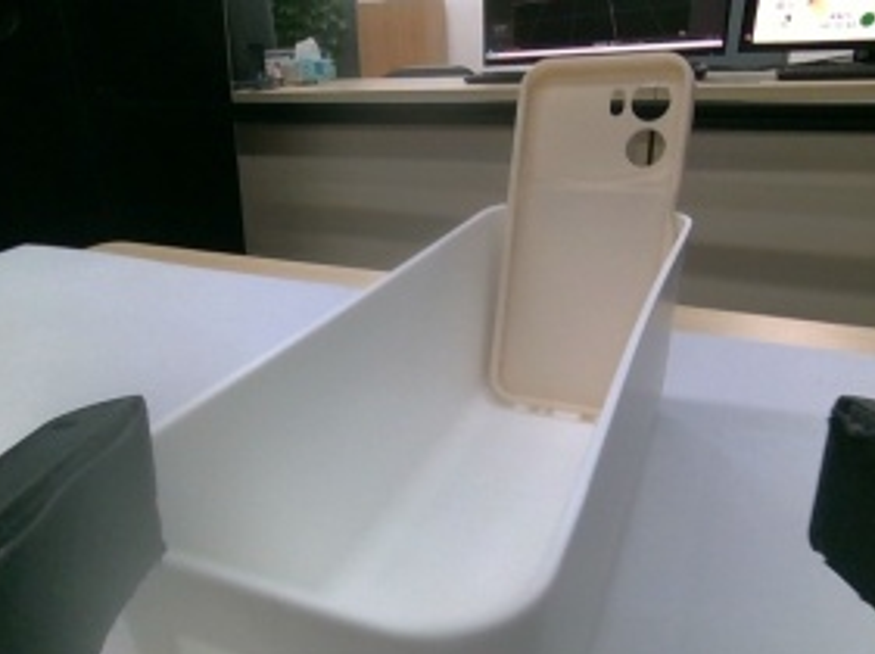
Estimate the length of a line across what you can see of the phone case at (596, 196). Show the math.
Real size: about 16.8 cm
Opposite edges: (573, 411), (611, 58)
Size in the image = sqrt((611 - 573)^2 + (411 - 58)^2) = 355 px
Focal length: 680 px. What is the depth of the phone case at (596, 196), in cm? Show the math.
Distance = focal length * real size / size in the image = 680 * 16.8 / 355 = 32.2 cm
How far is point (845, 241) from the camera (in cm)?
132.9
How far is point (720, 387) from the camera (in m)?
0.363
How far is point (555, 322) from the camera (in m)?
0.338
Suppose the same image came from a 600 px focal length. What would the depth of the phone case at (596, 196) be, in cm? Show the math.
Distance = focal length * real size / size in the image = 600 * 16.8 / 355 = 28.4 cm
